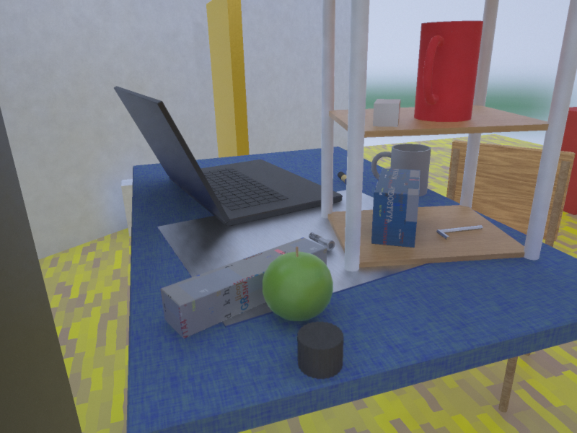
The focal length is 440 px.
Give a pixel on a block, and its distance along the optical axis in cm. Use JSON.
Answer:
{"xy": [386, 112], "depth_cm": 51.9}

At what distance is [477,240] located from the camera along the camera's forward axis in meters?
0.61

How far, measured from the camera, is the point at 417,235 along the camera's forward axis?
63.4cm

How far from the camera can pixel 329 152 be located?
27.05 inches

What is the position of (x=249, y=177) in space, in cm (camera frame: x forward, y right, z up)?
(92.5, -8.1, 8.2)

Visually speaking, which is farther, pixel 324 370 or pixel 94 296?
pixel 94 296

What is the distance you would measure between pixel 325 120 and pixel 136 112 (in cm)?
35.6

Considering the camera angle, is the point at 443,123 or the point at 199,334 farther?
the point at 443,123

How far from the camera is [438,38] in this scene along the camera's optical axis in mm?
502

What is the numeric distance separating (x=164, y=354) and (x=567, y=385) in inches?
70.28

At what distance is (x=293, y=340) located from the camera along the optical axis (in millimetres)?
429

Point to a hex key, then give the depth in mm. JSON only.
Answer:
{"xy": [456, 230], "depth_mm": 640}

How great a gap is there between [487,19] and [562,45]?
18.2 centimetres

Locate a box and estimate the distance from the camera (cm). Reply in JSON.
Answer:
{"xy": [224, 289], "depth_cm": 44.7}

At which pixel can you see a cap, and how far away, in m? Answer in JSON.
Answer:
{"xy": [320, 350], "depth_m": 0.368}

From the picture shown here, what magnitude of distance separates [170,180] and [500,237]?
668 millimetres

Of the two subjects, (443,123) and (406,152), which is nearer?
(443,123)

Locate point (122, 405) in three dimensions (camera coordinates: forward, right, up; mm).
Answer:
(1621, -612, -694)

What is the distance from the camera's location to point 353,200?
51.9 centimetres

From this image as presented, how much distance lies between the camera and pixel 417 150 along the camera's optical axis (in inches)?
33.67

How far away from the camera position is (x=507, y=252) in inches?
22.63
